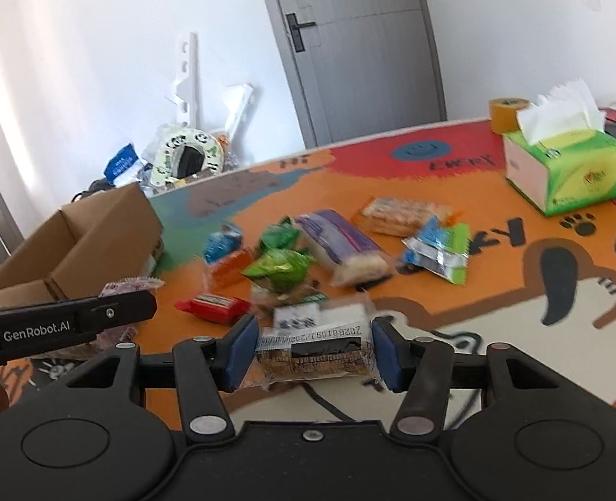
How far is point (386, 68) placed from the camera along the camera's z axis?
174.9 centimetres

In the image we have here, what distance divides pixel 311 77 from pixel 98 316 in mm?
1915

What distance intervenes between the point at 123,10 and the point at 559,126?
221.2 centimetres

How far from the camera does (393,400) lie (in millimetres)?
193

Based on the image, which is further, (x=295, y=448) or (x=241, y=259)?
(x=241, y=259)

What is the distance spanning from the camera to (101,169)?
2048 mm

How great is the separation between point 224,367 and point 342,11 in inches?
78.31

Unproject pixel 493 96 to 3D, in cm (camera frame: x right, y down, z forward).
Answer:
(75.6, -62.4, 120.4)

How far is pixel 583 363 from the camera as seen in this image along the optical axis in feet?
0.536

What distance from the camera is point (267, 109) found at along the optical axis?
187.1 centimetres

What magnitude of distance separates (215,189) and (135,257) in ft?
0.863

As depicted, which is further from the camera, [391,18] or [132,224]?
[391,18]

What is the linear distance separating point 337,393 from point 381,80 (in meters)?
1.929

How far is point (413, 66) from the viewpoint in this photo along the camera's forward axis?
1735 millimetres

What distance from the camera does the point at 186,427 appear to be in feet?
0.186

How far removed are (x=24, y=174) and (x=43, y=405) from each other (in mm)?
2973

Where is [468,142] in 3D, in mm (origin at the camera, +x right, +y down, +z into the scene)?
(249, -167, 492)

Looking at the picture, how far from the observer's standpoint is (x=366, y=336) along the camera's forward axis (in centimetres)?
12.7

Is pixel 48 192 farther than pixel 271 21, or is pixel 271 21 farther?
pixel 48 192

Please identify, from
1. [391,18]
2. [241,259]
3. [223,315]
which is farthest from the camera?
[391,18]

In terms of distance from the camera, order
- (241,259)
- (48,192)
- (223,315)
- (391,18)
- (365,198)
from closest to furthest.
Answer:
(223,315) → (241,259) → (365,198) → (391,18) → (48,192)

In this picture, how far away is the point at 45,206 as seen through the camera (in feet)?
7.177

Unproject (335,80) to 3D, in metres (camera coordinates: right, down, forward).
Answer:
(0.151, -0.936, 1.791)
